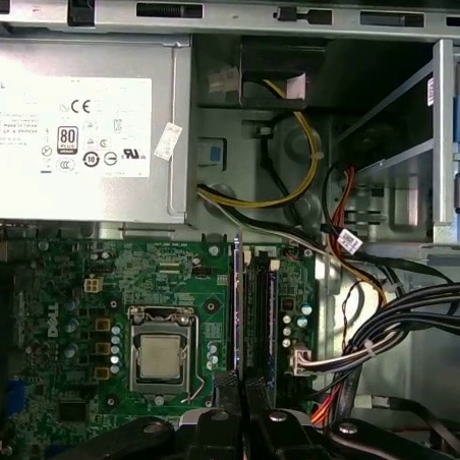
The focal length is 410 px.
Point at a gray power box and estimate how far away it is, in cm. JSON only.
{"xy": [38, 128], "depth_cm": 17.1}
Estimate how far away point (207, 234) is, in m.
0.321
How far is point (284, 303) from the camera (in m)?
0.304
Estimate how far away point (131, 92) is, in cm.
17.2
